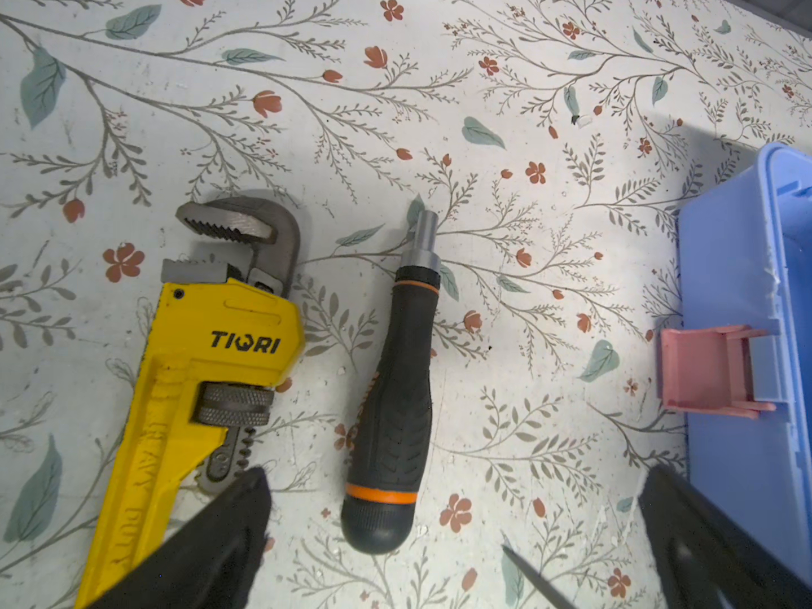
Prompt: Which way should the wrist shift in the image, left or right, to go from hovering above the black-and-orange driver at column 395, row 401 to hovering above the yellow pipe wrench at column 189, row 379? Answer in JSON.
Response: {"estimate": "left"}

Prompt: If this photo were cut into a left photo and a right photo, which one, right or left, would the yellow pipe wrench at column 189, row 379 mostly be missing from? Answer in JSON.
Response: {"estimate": "right"}

